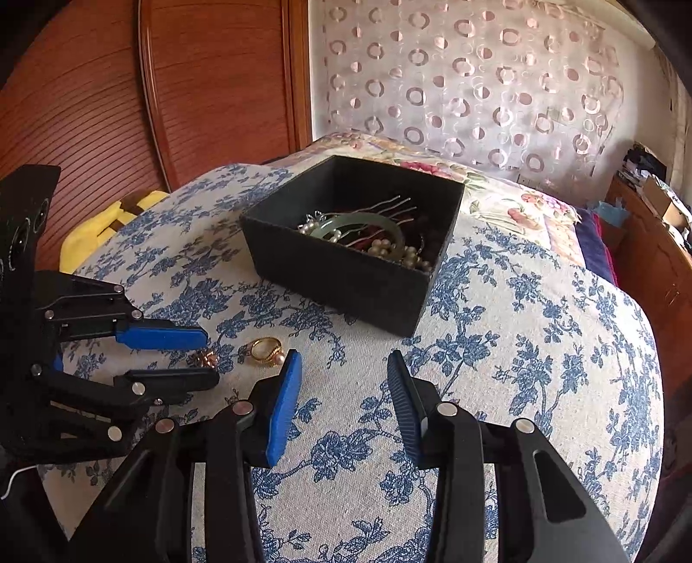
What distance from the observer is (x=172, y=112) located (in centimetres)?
58.7

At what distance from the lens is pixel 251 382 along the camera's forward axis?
0.472 feet

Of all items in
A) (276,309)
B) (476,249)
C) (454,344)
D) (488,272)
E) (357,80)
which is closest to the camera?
(454,344)

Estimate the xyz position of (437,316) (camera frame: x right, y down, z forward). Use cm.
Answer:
(6.3, 1.7, 17.4)

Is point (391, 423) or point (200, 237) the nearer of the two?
point (391, 423)

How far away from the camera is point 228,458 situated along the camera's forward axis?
5.5cm

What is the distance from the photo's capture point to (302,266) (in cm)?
16.3

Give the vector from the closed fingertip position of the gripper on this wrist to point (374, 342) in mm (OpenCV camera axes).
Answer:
(17, -5, 33)

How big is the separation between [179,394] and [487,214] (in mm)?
981

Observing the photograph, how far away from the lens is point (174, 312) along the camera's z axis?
17.9cm

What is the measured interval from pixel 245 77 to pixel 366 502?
1247 mm

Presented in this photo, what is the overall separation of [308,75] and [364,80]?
0.499 m

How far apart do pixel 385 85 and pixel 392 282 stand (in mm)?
2088

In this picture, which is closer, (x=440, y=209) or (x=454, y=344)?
(x=454, y=344)

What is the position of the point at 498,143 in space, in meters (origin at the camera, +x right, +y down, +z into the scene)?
(1.090, -1.052, 1.441)

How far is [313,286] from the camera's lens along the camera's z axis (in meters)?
0.172

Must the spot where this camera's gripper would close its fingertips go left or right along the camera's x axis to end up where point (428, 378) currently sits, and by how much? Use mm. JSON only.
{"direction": "right", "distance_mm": 48}

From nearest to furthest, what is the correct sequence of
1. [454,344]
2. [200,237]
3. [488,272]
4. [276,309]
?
1. [454,344]
2. [276,309]
3. [488,272]
4. [200,237]

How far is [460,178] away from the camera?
99.7cm

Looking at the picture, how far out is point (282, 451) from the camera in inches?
2.88

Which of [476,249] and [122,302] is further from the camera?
[476,249]

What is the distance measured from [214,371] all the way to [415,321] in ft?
0.384

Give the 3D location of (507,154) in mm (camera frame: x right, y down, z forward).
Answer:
(1165, -981, 1457)

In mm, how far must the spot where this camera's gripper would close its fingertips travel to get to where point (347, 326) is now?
44

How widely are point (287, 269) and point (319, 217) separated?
0.244 feet

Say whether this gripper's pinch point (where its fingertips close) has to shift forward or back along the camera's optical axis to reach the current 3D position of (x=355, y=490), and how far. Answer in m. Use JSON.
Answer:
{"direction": "back", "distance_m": 0.026}

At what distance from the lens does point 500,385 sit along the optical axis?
137mm
